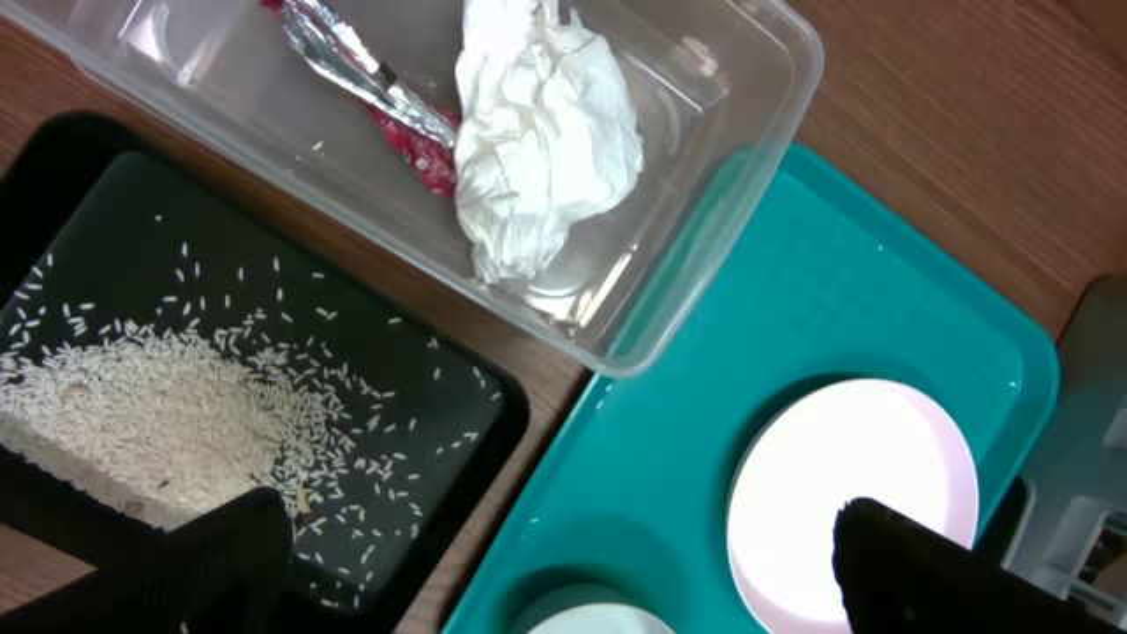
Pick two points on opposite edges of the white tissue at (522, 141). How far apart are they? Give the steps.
Real size ≈ 9.8 cm
Edge pixels: (458, 141), (640, 141)
Apparent size = 640 − 458 = 182 px
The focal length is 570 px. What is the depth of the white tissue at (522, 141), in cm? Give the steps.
Distance = focal length × real size ÷ apparent size = 570 × 9.8 ÷ 182 = 30.7 cm
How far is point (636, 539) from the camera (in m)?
0.368
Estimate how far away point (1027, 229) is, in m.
0.412
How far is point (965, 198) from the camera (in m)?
0.401
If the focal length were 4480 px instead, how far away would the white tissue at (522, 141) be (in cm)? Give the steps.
Distance = focal length × real size ÷ apparent size = 4480 × 9.8 ÷ 182 = 241.2 cm
